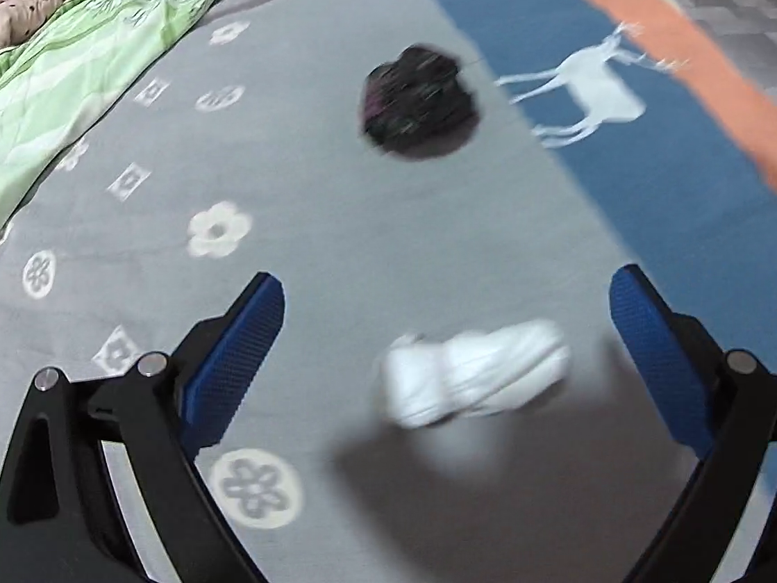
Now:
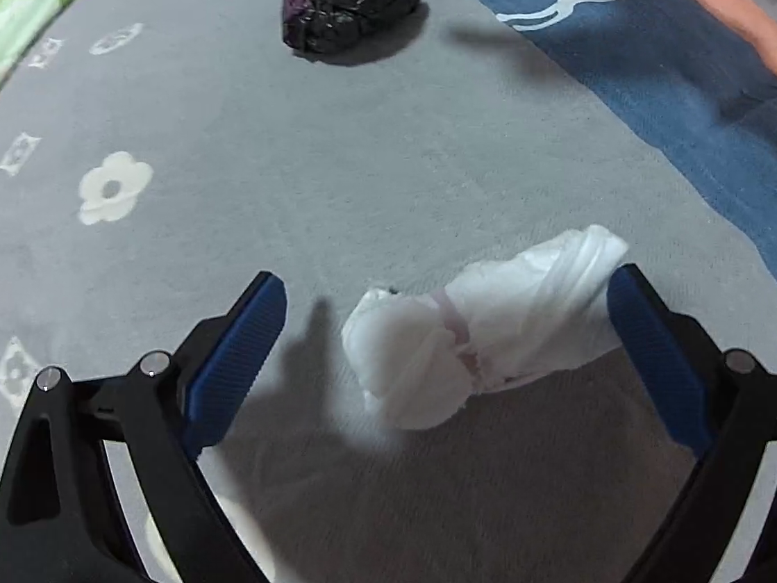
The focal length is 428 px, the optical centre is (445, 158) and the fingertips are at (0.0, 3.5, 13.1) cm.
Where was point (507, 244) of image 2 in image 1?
[500, 317]
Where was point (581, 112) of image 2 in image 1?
[583, 221]
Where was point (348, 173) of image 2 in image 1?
[400, 249]
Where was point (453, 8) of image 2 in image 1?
[499, 118]
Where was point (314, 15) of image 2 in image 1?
[388, 120]
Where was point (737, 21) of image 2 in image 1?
[747, 138]
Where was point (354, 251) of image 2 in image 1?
[395, 307]
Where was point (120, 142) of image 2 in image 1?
[224, 194]
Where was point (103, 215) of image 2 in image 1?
[210, 250]
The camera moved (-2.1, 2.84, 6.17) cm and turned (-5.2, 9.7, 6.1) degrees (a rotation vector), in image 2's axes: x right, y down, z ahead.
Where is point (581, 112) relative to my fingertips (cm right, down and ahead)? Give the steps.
Match in image 1: (583, 221)
Lens distortion: small
Without the rotation = (583, 221) rotated by (5.2, -9.7, -6.1) degrees = (509, 170)
Disparity in x = 509 - 581 = -72 px
Pixels from centre = 509 - 445 = 64 px
Depth = (focal length * move right - pixels from centre * move ahead) / disparity = (428 * (-2.1) - 64 * 6.17) / (-72) = (-898.8 - 394.88) / (-72) = -1293.68 / (-72) = 18.0 cm
Right of the camera ≈ 5.9 cm
Down from the camera ≈ -2.0 cm
From the fingertips = (right, down, depth) - fingertips = (5.9, -2.0, 18.0) - (0.0, 3.5, 13.1) = (5.9, -5.5, 4.9) cm
Between the fingers? no
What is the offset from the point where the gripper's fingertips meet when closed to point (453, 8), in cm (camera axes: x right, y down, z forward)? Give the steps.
Match in image 1: (499, 118)
Lens distortion: too large to triangulate
Depth ≈ 23.1 cm
Right of the camera ≈ 0.4 cm
Down from the camera ≈ -8.4 cm
From the fingertips = (right, down, depth) - fingertips = (0.4, -8.4, 23.1) - (0.0, 3.5, 13.1) = (0.4, -11.9, 10.0) cm
Between the fingers? no
